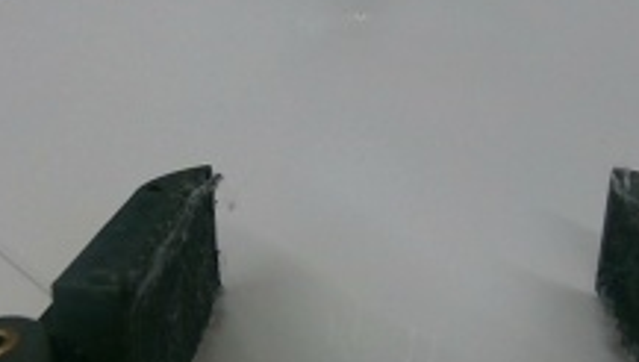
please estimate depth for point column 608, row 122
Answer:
Point column 608, row 122 sits about 0.157 metres away.
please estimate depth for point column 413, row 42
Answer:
Point column 413, row 42 sits about 0.190 metres away.
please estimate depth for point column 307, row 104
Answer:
Point column 307, row 104 sits about 0.168 metres away.
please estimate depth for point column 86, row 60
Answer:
Point column 86, row 60 sits about 0.187 metres away.
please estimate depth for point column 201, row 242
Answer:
Point column 201, row 242 sits about 0.090 metres away.
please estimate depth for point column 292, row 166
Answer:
Point column 292, row 166 sits about 0.142 metres away.
